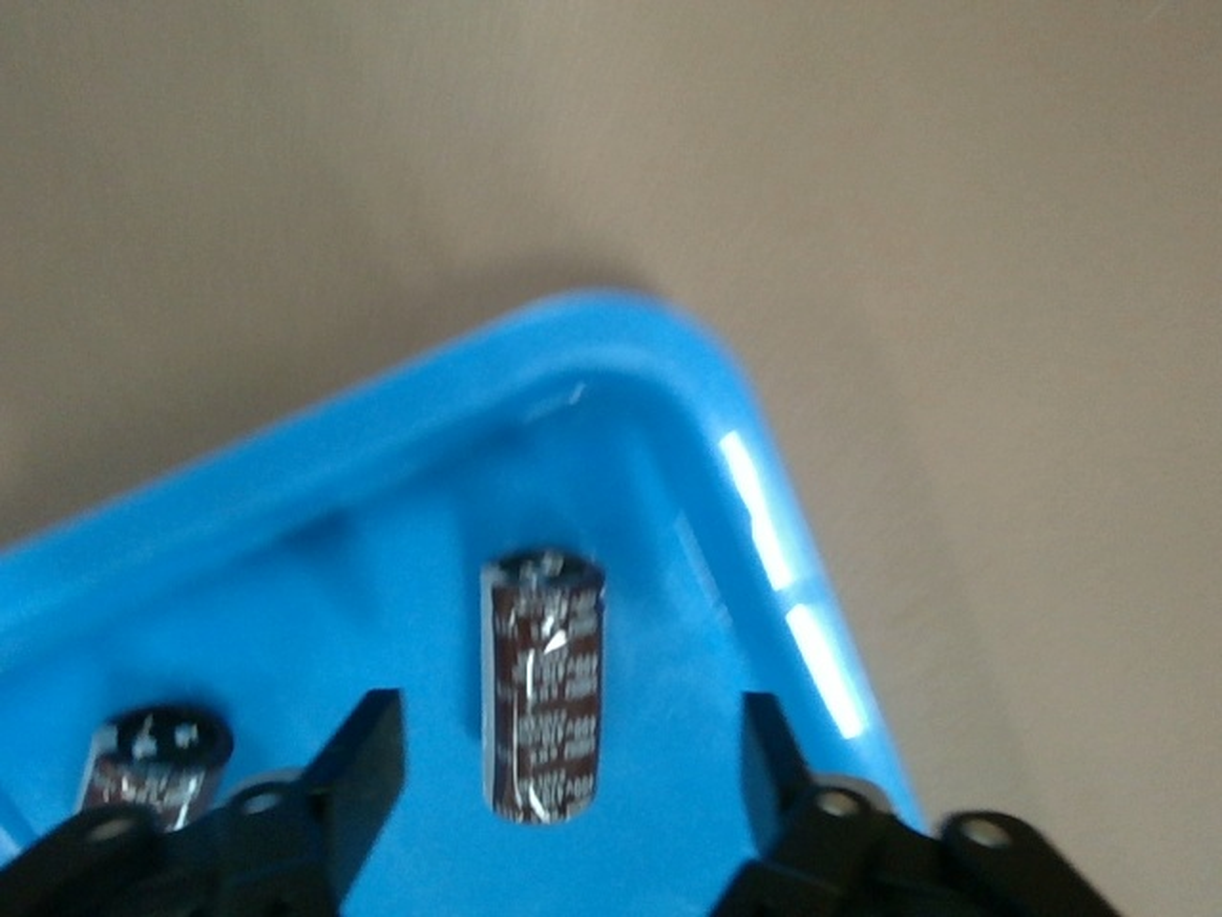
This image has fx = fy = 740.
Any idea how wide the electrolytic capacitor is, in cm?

2.9 centimeters

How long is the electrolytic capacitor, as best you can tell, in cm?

7.0 centimeters

